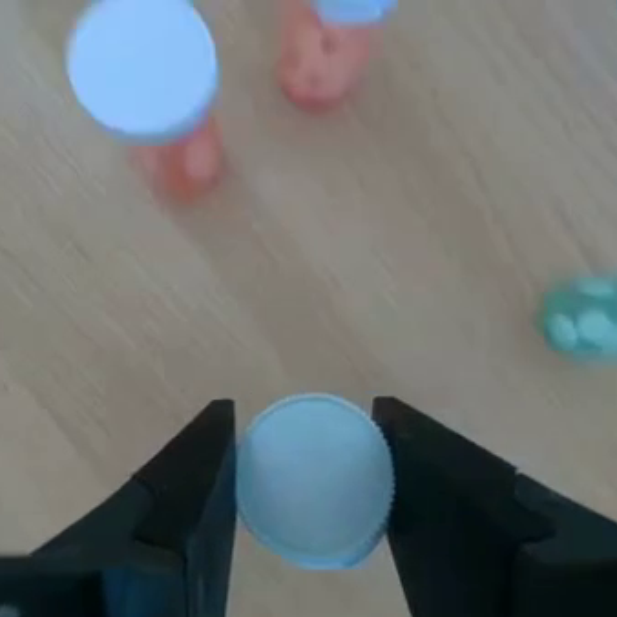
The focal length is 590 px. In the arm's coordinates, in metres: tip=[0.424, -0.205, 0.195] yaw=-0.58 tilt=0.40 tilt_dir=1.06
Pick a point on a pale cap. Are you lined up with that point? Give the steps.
Pale cap: pixel (311, 479)
Where the gripper would land: (303, 428)
Gap right in the image ≈ 0.000 m
Gap up in the image ≈ -0.006 m
Image right, in the arm's axes = (cos(yaw), sin(yaw)) = (cos(-0.58), sin(-0.58)) = (0.836, -0.548)
Image up, in the arm's axes = (-sin(yaw), cos(yaw)) = (0.548, 0.836)
Move = gap right × image right + gap up × image up = 0.000 × (0.836, -0.548) + (-0.006) × (0.548, 0.836) = (-0.003, -0.005) m
Goal = tip + move = (0.424, -0.205) + (-0.003, -0.005) = (0.421, -0.210) m
Length of the move = √((-0.003)² + (-0.005)²) = 0.006 m
Lined up (within 0.02 m)? 0.006 < 0.02, so yes
